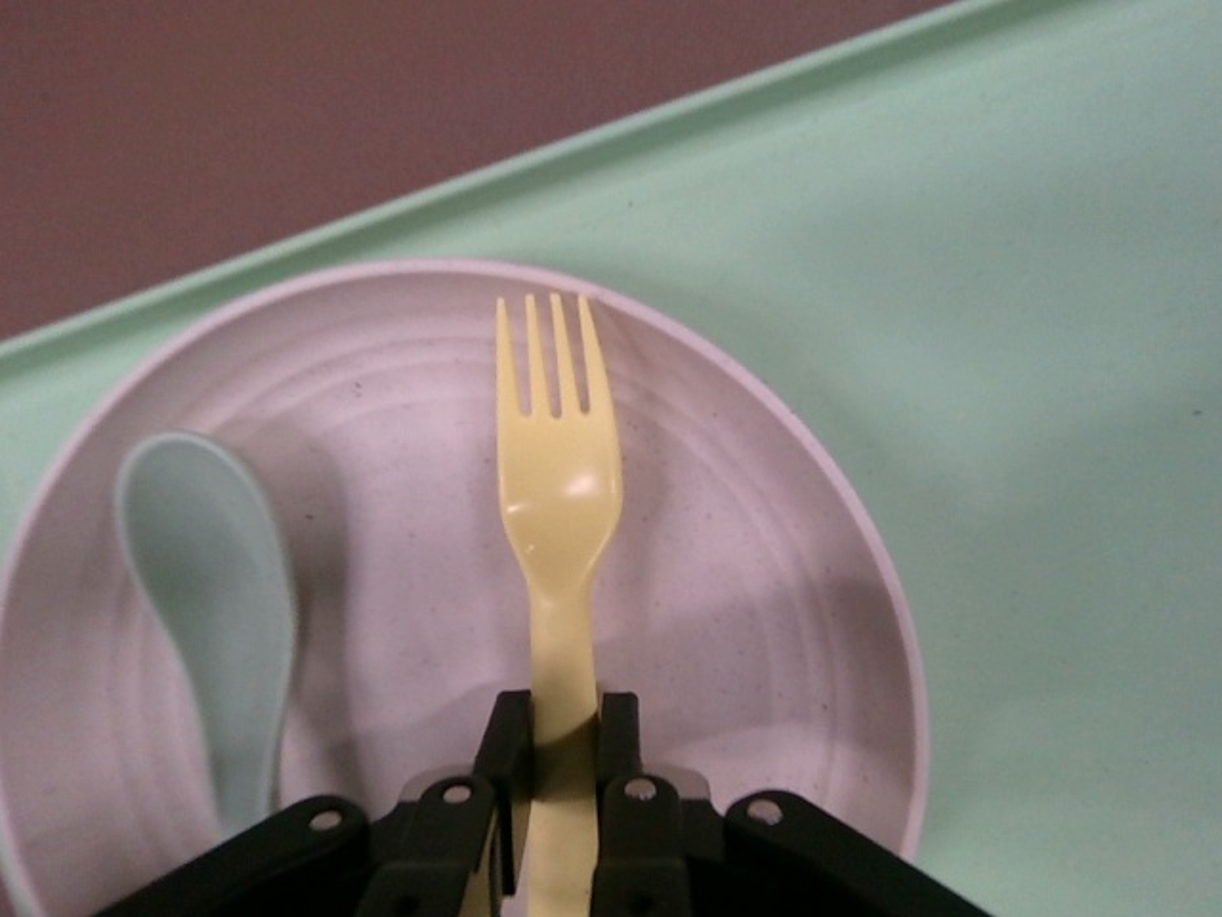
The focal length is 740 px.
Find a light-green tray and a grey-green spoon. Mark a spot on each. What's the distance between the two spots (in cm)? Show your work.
Light-green tray: pixel (944, 224), depth ≈ 16.1 cm
Grey-green spoon: pixel (201, 539), depth ≈ 16.7 cm
Offset across the image ≈ 18.0 cm
Depth offset = 16.7 − 16.1 = 0.6 cm
Straight-line distance = √(offset across the image² + depth offset²) = √(18.0² + 0.6²) = 18.0 cm
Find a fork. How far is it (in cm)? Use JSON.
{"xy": [558, 449], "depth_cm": 14.8}
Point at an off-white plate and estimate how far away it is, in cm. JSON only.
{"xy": [753, 612], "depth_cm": 16.9}
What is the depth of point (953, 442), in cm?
16.5
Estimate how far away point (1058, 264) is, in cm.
16.0
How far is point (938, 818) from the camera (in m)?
0.171
